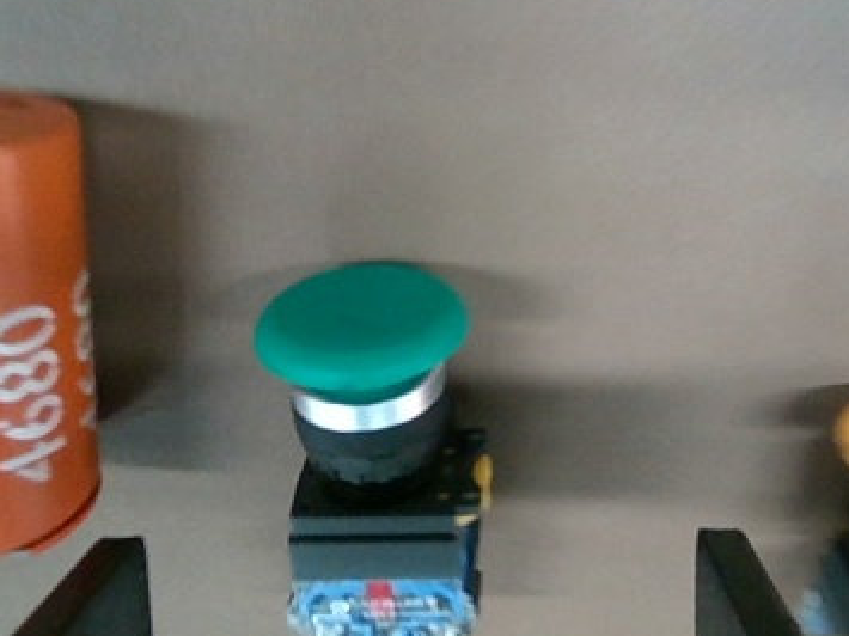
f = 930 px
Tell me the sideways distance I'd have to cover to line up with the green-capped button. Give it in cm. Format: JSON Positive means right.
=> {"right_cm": -1.3}
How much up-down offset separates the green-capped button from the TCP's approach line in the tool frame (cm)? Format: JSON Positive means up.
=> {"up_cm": 3.9}
